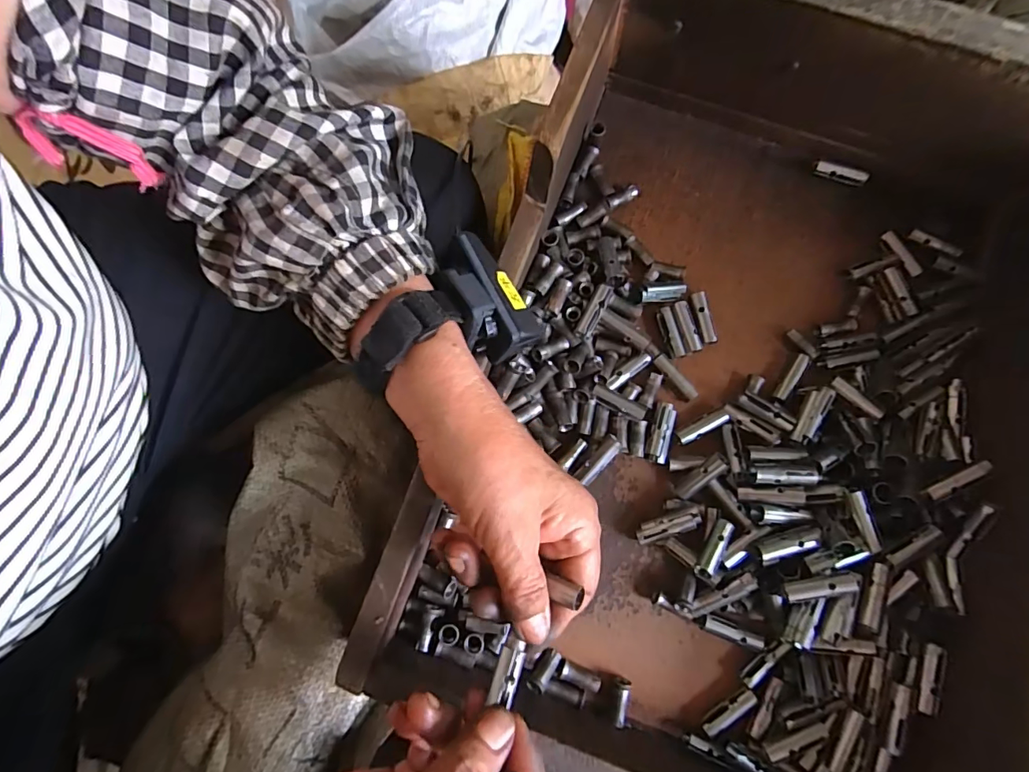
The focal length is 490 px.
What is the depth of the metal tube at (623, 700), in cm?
29.9
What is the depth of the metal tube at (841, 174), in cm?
36.6
